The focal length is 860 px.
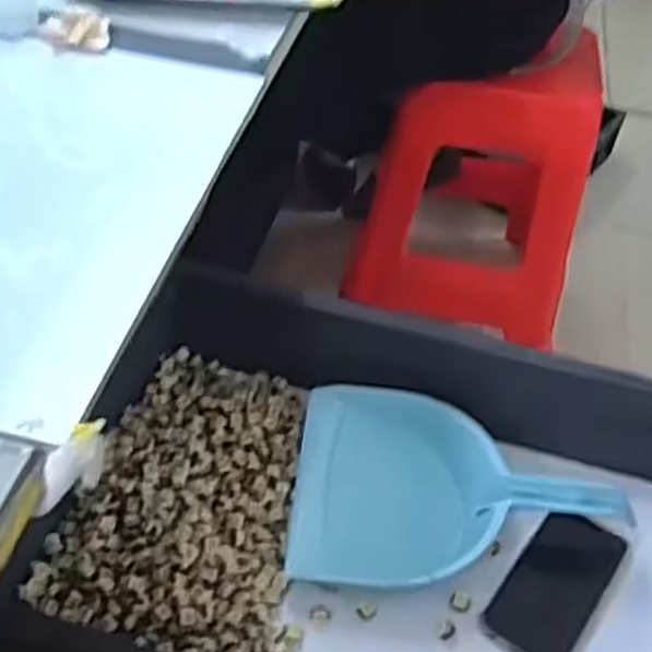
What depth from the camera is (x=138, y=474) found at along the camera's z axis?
0.729 metres

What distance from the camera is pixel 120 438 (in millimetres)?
769

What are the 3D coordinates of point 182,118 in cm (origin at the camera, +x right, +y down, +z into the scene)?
(-10.8, -15.3, 65.0)

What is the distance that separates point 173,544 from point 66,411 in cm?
29.3

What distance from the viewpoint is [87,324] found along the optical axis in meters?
0.487

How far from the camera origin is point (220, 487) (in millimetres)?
764

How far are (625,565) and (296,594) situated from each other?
0.297 m

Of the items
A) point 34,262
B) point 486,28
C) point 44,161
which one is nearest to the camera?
point 34,262

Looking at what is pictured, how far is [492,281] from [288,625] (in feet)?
2.982

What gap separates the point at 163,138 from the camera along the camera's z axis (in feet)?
2.057

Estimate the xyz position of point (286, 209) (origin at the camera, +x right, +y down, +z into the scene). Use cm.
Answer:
(-8.7, -24.5, 185.5)

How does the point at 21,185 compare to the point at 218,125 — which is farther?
the point at 218,125

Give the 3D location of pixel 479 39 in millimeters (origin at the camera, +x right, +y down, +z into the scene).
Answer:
(223, -416, 1313)

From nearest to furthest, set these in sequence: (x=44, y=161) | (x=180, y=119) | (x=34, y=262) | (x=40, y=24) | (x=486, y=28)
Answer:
(x=34, y=262) < (x=44, y=161) < (x=180, y=119) < (x=40, y=24) < (x=486, y=28)

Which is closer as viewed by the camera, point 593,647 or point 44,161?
point 44,161

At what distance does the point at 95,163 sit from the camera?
59.7 cm

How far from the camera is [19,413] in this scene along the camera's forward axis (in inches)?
17.25

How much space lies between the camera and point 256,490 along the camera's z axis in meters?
0.773

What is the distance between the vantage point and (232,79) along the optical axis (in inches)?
27.72

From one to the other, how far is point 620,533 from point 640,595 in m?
0.055

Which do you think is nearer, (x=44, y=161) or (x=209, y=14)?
(x=44, y=161)

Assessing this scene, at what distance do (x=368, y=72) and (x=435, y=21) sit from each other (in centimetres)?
11.9

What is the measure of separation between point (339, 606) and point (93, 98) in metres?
0.451
